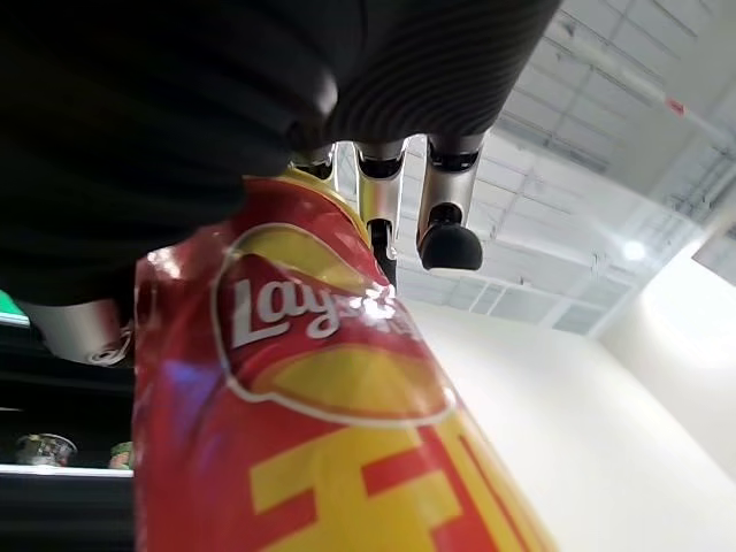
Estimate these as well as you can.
How far away does the spot at (143, 347) sit from the point where this was shot?
Answer: The depth is 8.9cm.
Which sits in front relative to the camera, the spot at (365, 317) or the spot at (53, 202)?
Answer: The nearer one is the spot at (53, 202).
From the camera, how far is the spot at (395, 399)?
Answer: I'd estimate 7.7cm.
Give the depth of the spot at (170, 132) relative to the camera.
Answer: Approximately 5.6cm.
From the camera, how far is the spot at (224, 211)?
Answer: I'd estimate 7.6cm.
